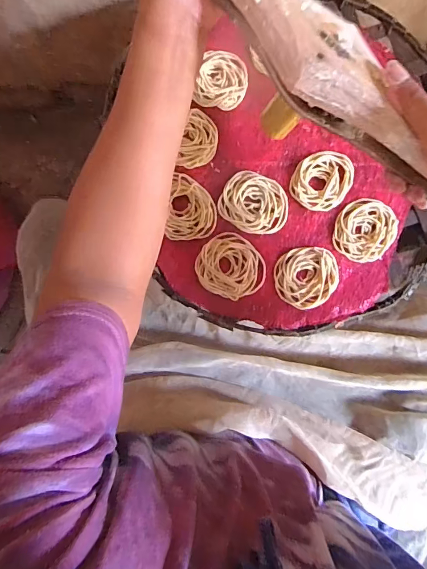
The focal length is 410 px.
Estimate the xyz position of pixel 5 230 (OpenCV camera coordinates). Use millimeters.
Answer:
(-371, -97, 734)

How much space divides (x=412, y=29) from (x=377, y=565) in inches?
26.47

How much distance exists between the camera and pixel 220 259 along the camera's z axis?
1.508ft

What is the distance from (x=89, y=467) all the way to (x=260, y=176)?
35.1cm

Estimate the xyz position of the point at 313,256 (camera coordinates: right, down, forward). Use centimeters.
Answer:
(11.3, -3.2, 46.3)

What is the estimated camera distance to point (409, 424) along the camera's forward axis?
19.85 inches

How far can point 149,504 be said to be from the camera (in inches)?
10.17

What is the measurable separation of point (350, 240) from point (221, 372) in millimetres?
224

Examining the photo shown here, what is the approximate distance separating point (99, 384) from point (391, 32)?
52.1 cm

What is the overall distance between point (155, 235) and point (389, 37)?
39.0 cm

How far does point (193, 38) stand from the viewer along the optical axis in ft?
1.108

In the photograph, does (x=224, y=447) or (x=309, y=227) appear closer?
(x=224, y=447)

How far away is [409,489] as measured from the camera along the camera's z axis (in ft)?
1.668

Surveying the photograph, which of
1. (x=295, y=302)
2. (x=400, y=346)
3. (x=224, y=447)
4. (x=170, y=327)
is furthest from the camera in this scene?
(x=170, y=327)

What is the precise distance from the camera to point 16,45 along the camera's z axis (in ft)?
1.908

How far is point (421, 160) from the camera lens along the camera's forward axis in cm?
32.2

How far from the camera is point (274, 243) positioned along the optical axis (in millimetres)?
468

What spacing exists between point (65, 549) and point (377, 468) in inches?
16.33

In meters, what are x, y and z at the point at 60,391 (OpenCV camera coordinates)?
(-0.094, 0.065, 0.252)

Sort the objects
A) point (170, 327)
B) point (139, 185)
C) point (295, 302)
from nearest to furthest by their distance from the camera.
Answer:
1. point (139, 185)
2. point (295, 302)
3. point (170, 327)

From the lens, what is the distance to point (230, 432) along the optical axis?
46.2 centimetres

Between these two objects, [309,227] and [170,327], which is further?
[170,327]

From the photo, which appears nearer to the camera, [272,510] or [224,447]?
[272,510]
